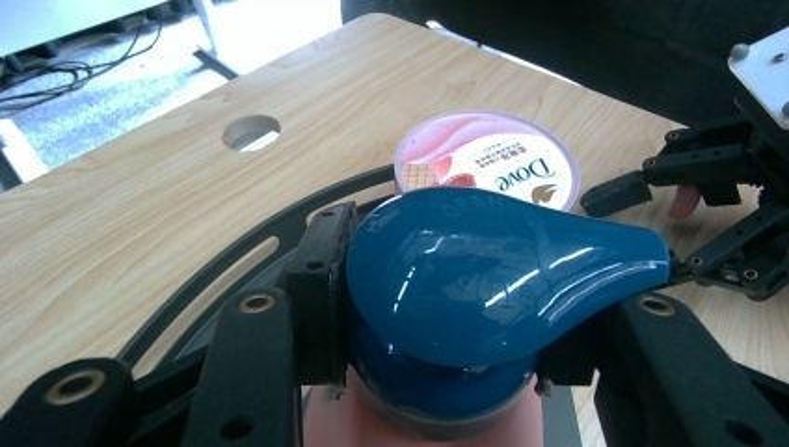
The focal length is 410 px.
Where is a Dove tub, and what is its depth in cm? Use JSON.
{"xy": [488, 168], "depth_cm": 21.1}
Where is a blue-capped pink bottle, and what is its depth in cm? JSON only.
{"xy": [484, 280], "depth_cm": 6.8}
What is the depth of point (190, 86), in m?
1.476
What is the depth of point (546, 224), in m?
0.075
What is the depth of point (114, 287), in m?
0.252
